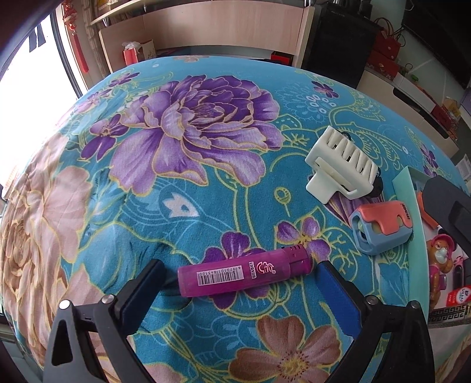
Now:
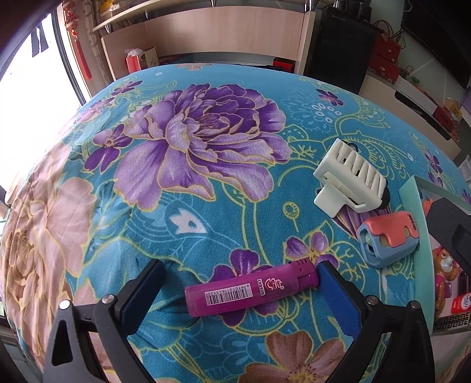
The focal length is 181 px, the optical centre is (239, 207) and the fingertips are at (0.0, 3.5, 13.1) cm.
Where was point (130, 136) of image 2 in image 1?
[126, 125]
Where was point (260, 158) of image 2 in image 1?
[253, 145]
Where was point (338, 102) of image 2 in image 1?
[333, 94]
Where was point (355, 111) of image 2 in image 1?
[350, 103]
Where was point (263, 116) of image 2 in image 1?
[258, 106]
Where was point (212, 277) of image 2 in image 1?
[203, 260]
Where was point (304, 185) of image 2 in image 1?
[296, 171]
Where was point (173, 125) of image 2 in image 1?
[169, 114]
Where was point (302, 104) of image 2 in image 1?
[297, 95]
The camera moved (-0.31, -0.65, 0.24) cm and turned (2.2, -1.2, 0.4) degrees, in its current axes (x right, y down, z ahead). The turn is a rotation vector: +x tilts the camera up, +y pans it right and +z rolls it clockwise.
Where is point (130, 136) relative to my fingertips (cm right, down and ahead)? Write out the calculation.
In image 1: (126, 125)
Lens distortion: too large to triangulate
Depth by eye ≈ 16.7 cm
Right of the camera ≈ -12.4 cm
Down from the camera ≈ -8.1 cm
From the fingertips = (right, down, depth) - fingertips = (-12.4, -8.1, 16.7) - (0.0, 3.5, 13.1) = (-12.4, -11.6, 3.6) cm
Is that point where the fingertips would close? no
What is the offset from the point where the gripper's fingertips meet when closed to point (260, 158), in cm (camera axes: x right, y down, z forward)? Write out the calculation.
In image 1: (253, 145)
Lens distortion: small
Corrected for the turn = (253, 145) rotated by (-2.2, 1.2, -0.4) degrees = (256, 152)
Shift in y = 152 - 158 = -6 px, too small to triangulate
Depth by eye ≈ 15.4 cm
Right of the camera ≈ 1.9 cm
Down from the camera ≈ -4.3 cm
From the fingertips = (right, down, depth) - fingertips = (1.9, -4.3, 15.4) - (0.0, 3.5, 13.1) = (1.9, -7.8, 2.3) cm
Is that point where the fingertips would close? no
